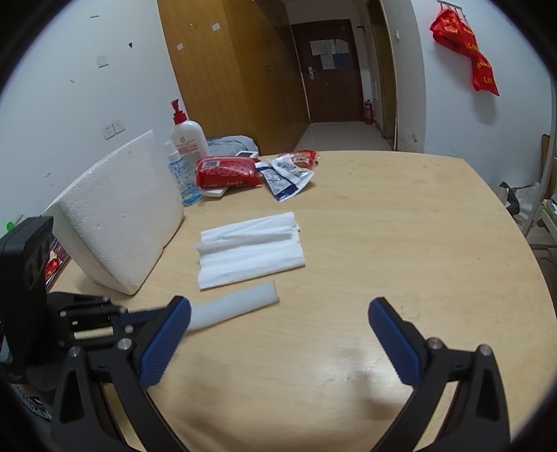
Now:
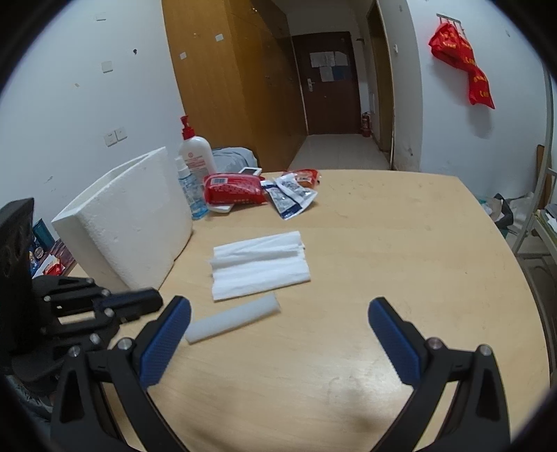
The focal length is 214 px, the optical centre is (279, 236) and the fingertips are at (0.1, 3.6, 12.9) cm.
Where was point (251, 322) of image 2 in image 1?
[245, 314]
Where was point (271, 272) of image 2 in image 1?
[262, 257]
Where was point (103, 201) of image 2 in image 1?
[85, 187]
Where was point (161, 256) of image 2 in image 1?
[148, 244]
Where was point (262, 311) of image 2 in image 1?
[258, 301]
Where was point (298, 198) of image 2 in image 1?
[294, 178]
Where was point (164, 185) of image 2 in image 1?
[151, 170]
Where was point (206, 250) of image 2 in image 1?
[196, 236]
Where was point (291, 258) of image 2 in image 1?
[284, 242]
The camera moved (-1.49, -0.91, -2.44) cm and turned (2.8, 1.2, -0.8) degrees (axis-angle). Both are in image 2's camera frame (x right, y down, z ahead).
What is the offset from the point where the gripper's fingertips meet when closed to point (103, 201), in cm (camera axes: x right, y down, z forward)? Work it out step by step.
Same point in image 1: (85, 187)
Lens distortion: too large to triangulate
Estimated depth ~ 17.7 cm
Right of the camera ~ -19.6 cm
Down from the camera ~ -3.9 cm
From the fingertips = (right, down, depth) - fingertips = (-19.6, -3.9, 17.7) - (0.1, 3.6, 12.9) = (-19.7, -7.5, 4.8) cm
Between the fingers? no
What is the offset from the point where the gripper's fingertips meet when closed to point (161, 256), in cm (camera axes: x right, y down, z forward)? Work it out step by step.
Same point in image 1: (148, 244)
Lens distortion: too large to triangulate
Estimated depth ~ 27.4 cm
Right of the camera ~ -17.0 cm
Down from the camera ~ 2.8 cm
From the fingertips = (right, down, depth) - fingertips = (-17.0, 2.8, 27.4) - (0.1, 3.6, 12.9) = (-17.1, -0.8, 14.5) cm
Between the fingers? no
